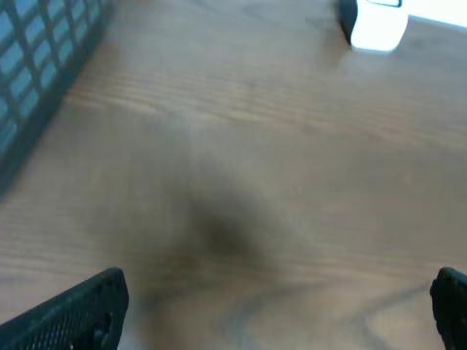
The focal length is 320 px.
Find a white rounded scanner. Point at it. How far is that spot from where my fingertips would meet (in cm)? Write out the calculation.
Where the fingertips would meet: at (273, 287), depth: about 9.5 cm
White rounded scanner: at (373, 18), depth: about 47.6 cm
Forward = object depth - fingertip depth = 47.6 - 9.5 = 38.1 cm
Right of the fingertips: about 14.7 cm
Down from the fingertips: about -27.1 cm
Total distance = sqrt(forward^2 + right^2 + down^2) = sqrt(38.1^2 + 14.7^2 + (-27.1)^2) = 49.0 cm
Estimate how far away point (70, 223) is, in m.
0.271
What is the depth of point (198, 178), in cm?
32.3
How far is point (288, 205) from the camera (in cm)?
32.9
